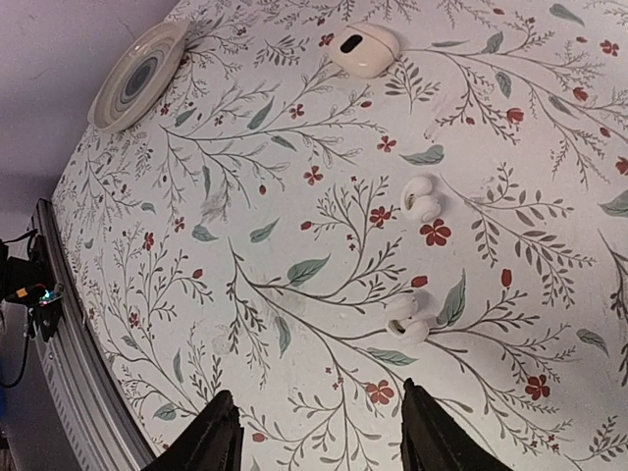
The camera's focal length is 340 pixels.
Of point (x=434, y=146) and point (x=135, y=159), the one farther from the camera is point (x=135, y=159).
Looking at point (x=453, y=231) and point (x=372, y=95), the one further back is point (x=372, y=95).
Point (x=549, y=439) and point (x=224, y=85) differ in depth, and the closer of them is point (x=549, y=439).
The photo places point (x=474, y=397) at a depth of 15 cm.
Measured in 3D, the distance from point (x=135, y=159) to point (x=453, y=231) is 34 cm.
